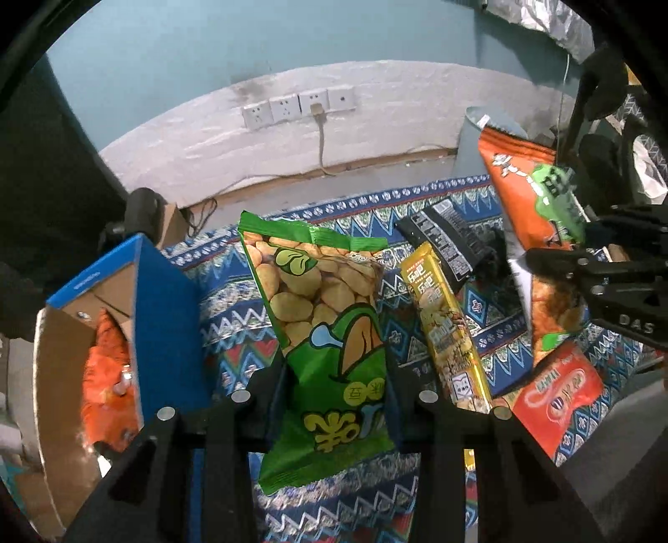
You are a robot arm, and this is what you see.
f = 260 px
Prompt: What's the depth to the patterned tablecloth at (234, 301)?
A) 377 millimetres
B) 251 millimetres
C) 167 millimetres
D) 566 millimetres
Response: B

Prompt: The green bag at (329, 317) or the surface at (180, 90): which one is nearer the camera?
A) the green bag at (329, 317)
B) the surface at (180, 90)
Response: A

Prompt: Are the camera and the surface at (369, 282) separated by more than 50 millimetres?
A) No
B) Yes
Response: B

Prompt: Check: the surface at (289, 399) nearer than 70 millimetres to camera?
A) No
B) Yes
Response: A

